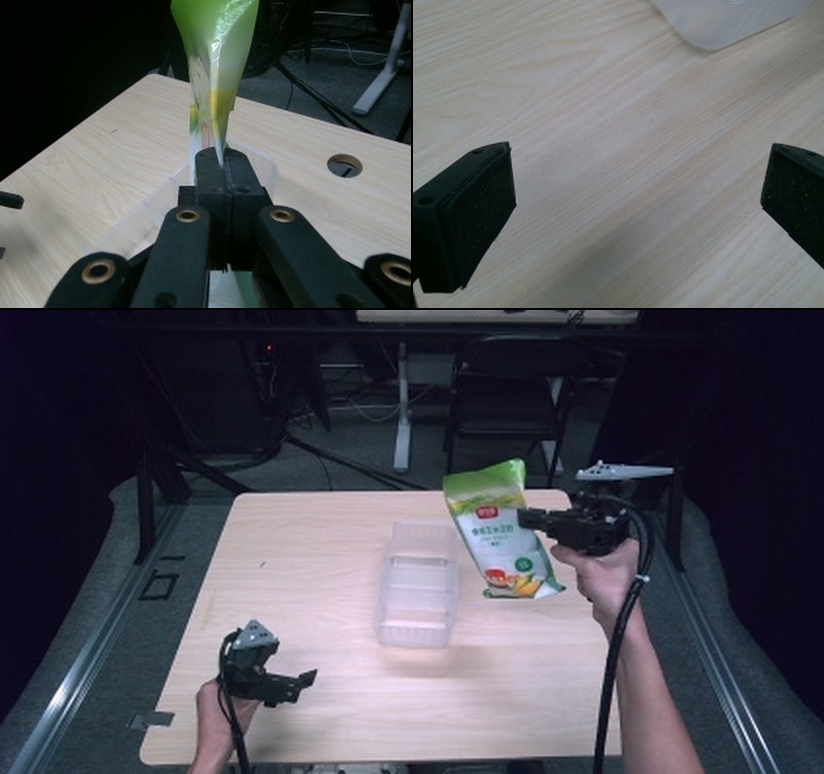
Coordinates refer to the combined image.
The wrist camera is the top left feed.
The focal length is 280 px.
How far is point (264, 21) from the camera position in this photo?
1.815 m

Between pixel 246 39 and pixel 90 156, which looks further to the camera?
pixel 90 156

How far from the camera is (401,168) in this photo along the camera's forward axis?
0.425m

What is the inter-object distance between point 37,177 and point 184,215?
590 mm

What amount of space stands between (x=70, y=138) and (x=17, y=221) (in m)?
0.212

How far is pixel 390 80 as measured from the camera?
1.486 m

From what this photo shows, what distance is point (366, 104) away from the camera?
138.0cm

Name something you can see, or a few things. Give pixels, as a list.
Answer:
- narrow green wedge [213,69]

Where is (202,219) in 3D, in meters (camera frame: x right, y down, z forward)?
(-0.001, 0.016, 0.071)

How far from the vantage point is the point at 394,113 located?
136.7 cm

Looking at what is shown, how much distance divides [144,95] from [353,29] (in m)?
1.861

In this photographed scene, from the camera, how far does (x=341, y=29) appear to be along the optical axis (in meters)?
1.998

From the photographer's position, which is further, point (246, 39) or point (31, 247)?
point (31, 247)

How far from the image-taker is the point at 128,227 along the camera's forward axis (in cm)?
39.3

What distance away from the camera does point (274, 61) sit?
72.67 inches

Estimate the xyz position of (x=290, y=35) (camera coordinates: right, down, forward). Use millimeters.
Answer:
(554, -774, 1863)

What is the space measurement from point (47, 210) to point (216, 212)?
1.672 feet

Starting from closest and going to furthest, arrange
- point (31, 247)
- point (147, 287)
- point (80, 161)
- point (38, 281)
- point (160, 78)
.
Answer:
point (147, 287), point (38, 281), point (31, 247), point (80, 161), point (160, 78)
